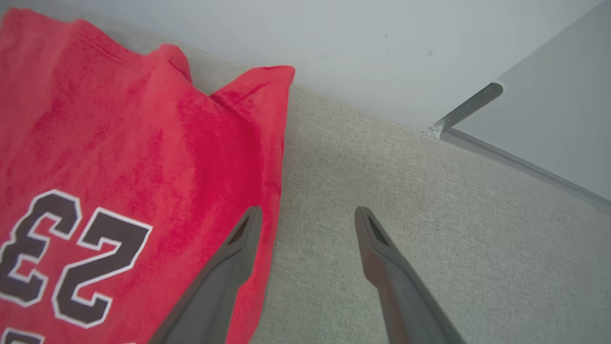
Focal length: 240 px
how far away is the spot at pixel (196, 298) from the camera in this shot about 6.3 cm
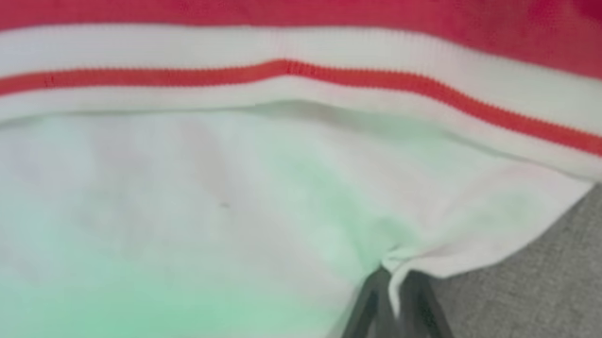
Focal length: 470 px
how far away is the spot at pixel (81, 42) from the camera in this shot about 11.4 cm
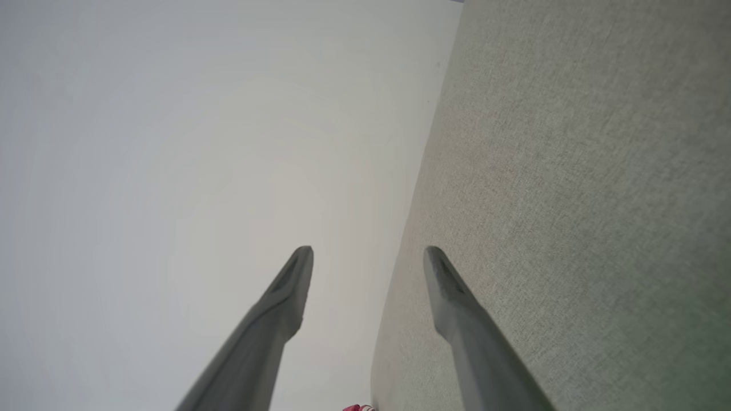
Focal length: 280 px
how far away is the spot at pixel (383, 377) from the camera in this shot about 50.3 cm
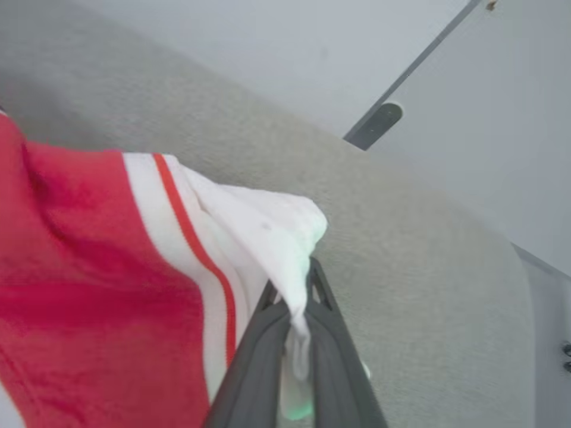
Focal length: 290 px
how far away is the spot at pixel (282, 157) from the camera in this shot about 27.1 cm
